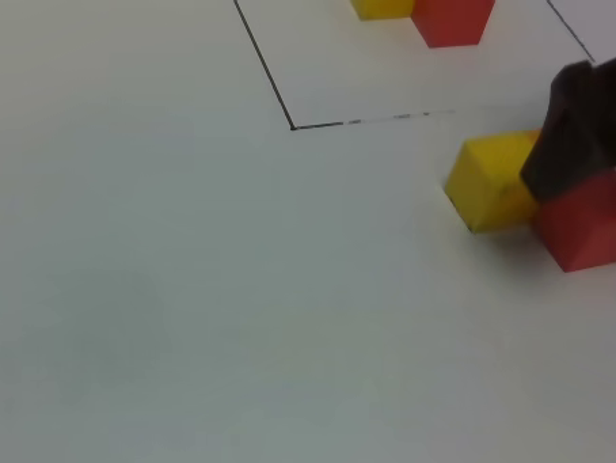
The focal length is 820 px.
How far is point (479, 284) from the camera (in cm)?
46.0
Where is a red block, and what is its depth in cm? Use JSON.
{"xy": [449, 23], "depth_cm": 57.8}
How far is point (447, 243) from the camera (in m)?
0.477
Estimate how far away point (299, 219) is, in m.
0.485
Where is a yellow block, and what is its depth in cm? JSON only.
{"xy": [486, 189], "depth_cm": 47.0}
